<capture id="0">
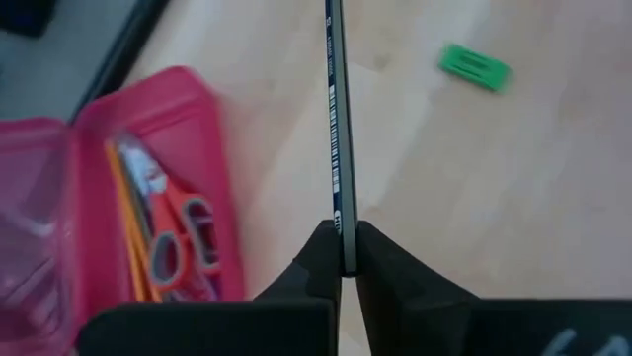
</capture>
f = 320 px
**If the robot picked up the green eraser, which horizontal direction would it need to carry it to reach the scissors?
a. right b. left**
b

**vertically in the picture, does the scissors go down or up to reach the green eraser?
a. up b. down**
a

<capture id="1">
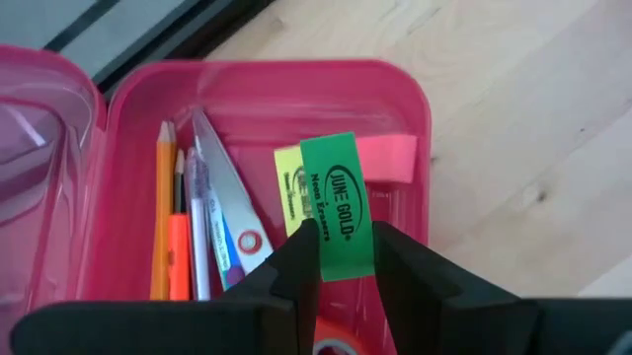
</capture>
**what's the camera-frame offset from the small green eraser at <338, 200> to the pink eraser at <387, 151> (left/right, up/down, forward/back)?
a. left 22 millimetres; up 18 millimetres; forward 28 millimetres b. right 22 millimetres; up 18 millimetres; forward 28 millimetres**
b

